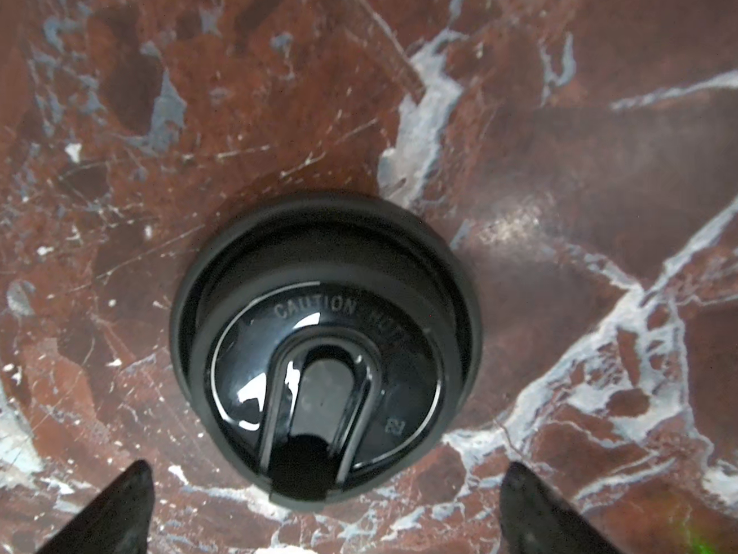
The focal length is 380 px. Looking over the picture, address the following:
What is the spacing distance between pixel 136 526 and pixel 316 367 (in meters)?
0.051

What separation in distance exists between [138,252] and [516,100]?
10.5cm

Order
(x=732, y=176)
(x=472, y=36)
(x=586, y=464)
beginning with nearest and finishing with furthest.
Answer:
(x=472, y=36) < (x=732, y=176) < (x=586, y=464)

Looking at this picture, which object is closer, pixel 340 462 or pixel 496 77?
pixel 496 77

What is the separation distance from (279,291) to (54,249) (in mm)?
68

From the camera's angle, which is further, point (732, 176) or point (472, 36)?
point (732, 176)

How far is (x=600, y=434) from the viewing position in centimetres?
14.3

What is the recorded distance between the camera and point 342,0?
0.264 ft

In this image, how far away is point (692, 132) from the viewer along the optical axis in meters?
0.101

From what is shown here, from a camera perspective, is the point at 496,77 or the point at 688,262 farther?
the point at 688,262

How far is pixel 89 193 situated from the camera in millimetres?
92

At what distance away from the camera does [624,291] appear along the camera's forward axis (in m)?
0.119

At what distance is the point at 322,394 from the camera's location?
103mm

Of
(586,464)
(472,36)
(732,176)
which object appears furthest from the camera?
(586,464)

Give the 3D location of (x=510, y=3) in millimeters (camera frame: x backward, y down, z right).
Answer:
(-84, -56, 30)

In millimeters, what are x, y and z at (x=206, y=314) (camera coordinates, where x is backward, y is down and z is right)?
(-93, 9, -42)

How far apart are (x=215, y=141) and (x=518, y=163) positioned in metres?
0.076

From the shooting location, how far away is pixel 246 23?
0.080 m

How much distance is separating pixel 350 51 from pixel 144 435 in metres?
0.132

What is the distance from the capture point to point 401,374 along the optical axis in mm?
103

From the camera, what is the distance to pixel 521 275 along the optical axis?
0.373ft

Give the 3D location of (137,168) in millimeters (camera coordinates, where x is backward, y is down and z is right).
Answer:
(-90, -26, -60)

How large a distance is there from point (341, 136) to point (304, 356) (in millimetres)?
53
